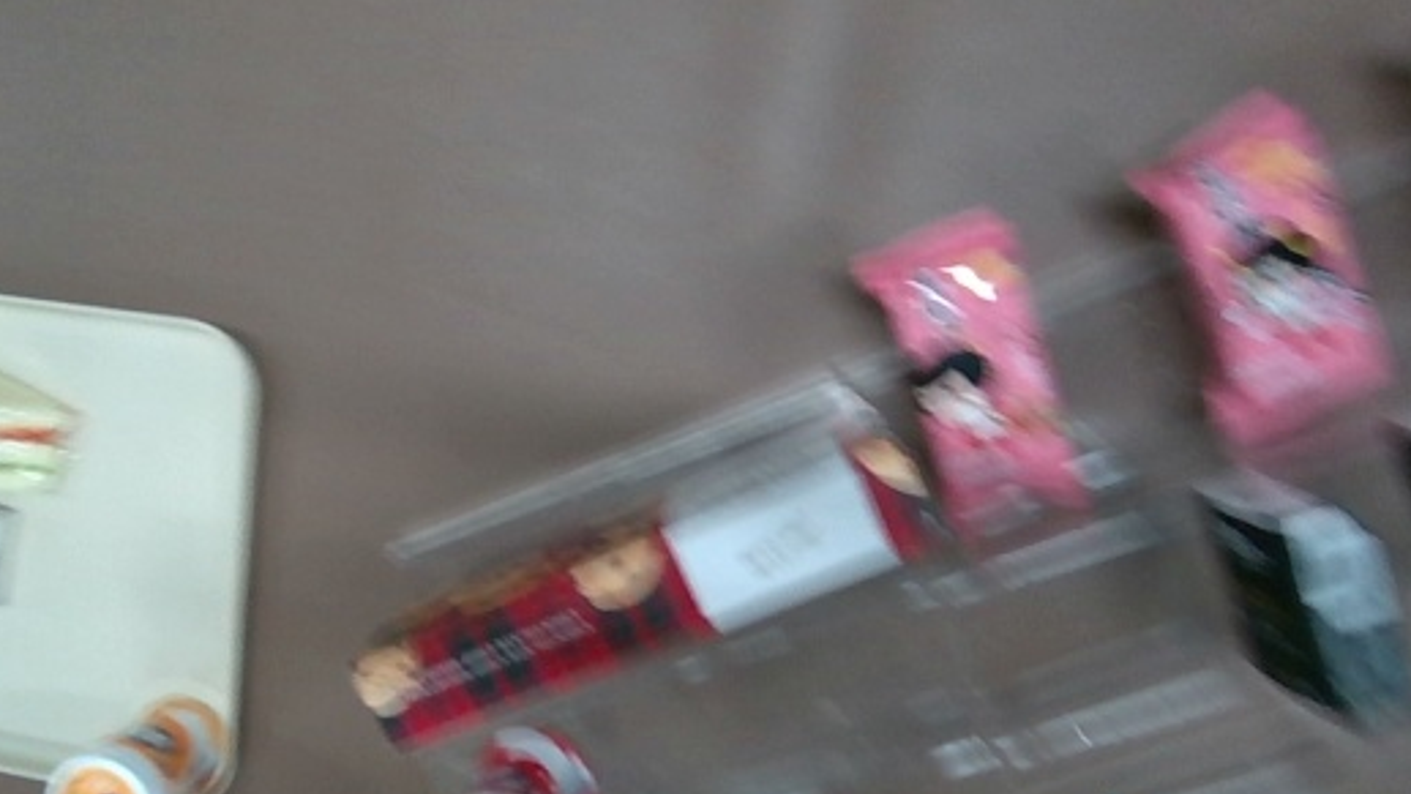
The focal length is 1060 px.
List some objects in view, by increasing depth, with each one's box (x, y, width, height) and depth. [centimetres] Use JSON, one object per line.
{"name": "pink snack bag", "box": [1130, 90, 262, 357], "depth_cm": 39.6}
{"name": "red plaid cookie box", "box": [352, 434, 579, 314], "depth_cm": 41.6}
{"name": "pink snack bag", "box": [852, 210, 237, 328], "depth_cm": 41.8}

